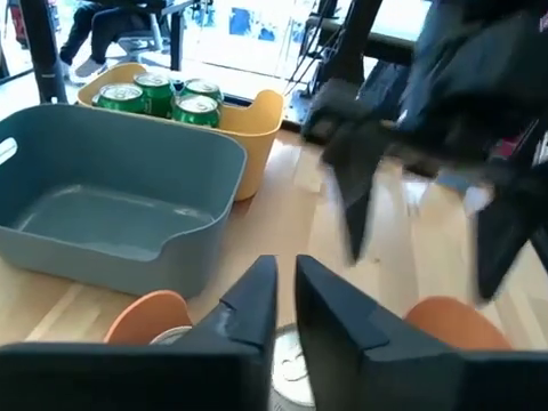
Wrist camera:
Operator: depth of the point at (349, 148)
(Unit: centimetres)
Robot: 22 centimeters
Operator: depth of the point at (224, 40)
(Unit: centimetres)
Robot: 346 centimeters
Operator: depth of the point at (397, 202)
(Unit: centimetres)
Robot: 62 centimeters
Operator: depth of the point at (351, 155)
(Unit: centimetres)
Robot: 22 centimeters
